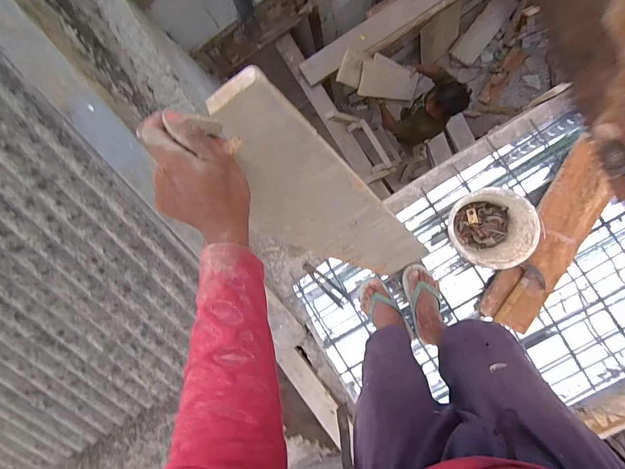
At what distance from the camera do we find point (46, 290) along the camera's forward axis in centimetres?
125.3

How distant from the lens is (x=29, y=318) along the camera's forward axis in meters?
1.284

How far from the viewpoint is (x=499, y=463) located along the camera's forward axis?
414 mm

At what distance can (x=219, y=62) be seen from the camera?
2.130 m

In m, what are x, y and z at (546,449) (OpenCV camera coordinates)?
(0.299, 0.275, 0.451)

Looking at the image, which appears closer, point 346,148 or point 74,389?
point 74,389

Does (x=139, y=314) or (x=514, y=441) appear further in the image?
(x=139, y=314)

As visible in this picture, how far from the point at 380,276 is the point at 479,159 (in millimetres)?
543

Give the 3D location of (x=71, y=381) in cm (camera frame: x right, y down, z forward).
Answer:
(-97.6, 59.6, 143.0)

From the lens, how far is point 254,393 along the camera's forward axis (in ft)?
1.045

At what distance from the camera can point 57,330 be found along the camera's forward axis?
52.47 inches

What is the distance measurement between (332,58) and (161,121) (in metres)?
2.215

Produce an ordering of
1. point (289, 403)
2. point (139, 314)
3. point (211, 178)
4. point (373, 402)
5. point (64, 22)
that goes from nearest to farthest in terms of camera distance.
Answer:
1. point (211, 178)
2. point (373, 402)
3. point (64, 22)
4. point (139, 314)
5. point (289, 403)

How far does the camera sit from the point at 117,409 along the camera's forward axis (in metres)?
1.512

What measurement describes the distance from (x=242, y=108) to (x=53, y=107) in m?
0.936

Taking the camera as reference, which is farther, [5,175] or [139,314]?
[139,314]

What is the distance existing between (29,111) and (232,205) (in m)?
1.021

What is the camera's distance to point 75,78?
908 millimetres

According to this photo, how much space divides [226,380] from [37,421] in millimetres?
1687

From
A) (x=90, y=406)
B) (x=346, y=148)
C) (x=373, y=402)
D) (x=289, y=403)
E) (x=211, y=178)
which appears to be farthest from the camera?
(x=346, y=148)

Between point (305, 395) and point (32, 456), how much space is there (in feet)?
3.959

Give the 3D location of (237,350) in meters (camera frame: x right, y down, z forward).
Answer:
(-0.069, 0.106, 0.324)

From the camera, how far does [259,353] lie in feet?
1.117
